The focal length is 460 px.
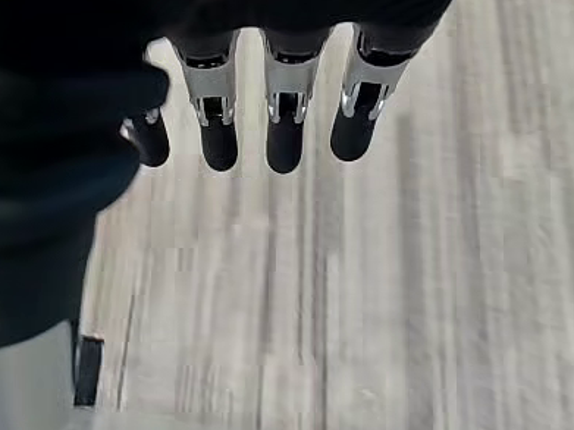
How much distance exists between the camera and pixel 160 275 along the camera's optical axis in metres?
0.780

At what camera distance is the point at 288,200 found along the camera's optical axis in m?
0.686

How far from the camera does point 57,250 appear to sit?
6.1cm

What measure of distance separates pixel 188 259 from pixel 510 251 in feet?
1.543

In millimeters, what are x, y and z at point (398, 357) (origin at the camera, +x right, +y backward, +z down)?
(128, -529, 164)

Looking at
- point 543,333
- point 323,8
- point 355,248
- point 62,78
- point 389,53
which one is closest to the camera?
point 62,78

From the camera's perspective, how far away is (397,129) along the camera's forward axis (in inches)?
24.71

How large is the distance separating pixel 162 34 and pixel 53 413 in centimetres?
6.5

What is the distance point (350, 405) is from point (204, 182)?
43.8cm

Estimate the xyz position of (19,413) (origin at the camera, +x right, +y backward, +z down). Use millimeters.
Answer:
(-43, -69, 32)

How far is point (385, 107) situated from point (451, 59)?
3.61 inches

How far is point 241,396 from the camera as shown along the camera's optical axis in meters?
0.617

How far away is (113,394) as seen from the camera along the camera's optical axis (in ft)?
2.460

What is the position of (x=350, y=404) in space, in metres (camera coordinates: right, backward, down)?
(0.075, -0.537, 0.225)

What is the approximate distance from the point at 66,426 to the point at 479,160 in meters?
0.549

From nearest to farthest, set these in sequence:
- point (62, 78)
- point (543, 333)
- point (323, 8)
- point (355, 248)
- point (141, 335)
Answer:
point (62, 78) < point (323, 8) < point (543, 333) < point (355, 248) < point (141, 335)

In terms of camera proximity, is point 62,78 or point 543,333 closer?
point 62,78

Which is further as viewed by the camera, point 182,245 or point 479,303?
point 182,245

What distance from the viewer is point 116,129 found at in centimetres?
6.4

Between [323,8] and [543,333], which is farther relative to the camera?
[543,333]

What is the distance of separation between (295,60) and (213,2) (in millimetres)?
61

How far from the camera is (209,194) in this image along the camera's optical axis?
0.778m

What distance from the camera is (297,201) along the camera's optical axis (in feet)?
2.219
